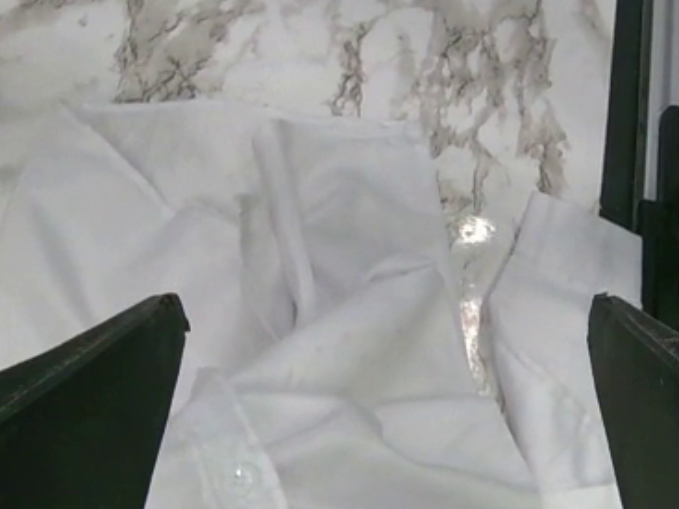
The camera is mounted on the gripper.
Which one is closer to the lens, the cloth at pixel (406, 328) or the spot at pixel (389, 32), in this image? the cloth at pixel (406, 328)
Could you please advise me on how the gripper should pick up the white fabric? It would be best to pinch a raised fold gently and lift slowly, so that the fabric isn't pulled or snagged.
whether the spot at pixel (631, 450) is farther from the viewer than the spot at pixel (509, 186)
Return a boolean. false
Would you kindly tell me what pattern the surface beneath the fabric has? It has a marble-like pattern of irregular brownish-grey veins on a pale background.
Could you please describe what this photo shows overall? A crumpled white garment is spread over a shiny, marble-patterned surface. Two dark gripper fingers reach in from the left and right sides, and some dark, upright parts can be seen along the right edge.
